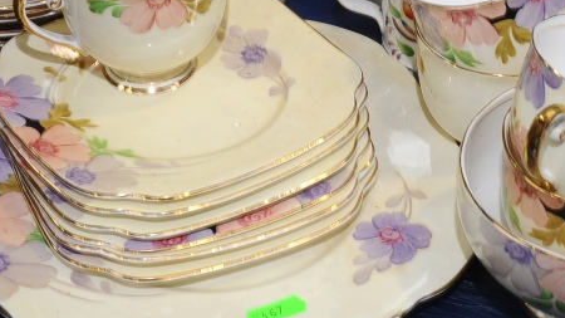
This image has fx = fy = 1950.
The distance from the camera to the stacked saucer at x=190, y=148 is 0.831 m.
